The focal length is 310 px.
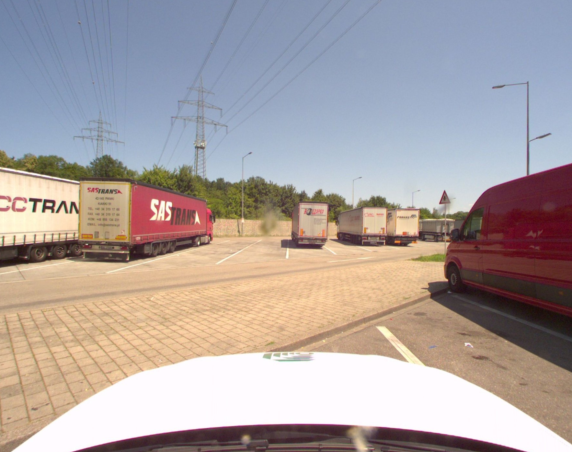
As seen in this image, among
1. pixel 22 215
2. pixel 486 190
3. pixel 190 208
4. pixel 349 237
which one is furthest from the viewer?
pixel 349 237

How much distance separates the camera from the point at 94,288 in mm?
8519

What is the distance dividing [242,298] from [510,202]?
554cm

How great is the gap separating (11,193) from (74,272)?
4487 mm

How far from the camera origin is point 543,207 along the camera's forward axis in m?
5.08

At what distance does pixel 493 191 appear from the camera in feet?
21.6

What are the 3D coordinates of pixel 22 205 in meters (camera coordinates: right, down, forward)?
(-11.45, -0.86, 13.57)

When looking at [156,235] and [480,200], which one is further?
[156,235]

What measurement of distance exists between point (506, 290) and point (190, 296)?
630 centimetres

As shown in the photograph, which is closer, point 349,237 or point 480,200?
point 480,200

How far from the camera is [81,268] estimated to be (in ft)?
43.5

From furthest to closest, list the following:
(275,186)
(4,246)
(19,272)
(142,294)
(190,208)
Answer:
(275,186)
(190,208)
(4,246)
(19,272)
(142,294)

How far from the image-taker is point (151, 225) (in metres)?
17.2

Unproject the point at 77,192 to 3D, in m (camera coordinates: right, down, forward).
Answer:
(-9.85, -1.56, 14.79)

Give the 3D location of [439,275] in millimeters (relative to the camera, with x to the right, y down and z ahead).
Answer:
(4954, 1607, 10204)

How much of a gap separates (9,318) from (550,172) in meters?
8.85

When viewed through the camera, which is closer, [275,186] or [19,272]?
[19,272]

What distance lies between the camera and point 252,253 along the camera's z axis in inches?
856

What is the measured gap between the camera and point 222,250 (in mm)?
23587

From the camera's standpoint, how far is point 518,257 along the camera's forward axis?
18.2 feet

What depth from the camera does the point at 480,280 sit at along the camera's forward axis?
6798mm

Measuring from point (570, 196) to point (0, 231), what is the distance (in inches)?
689

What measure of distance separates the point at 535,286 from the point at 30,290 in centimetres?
1157
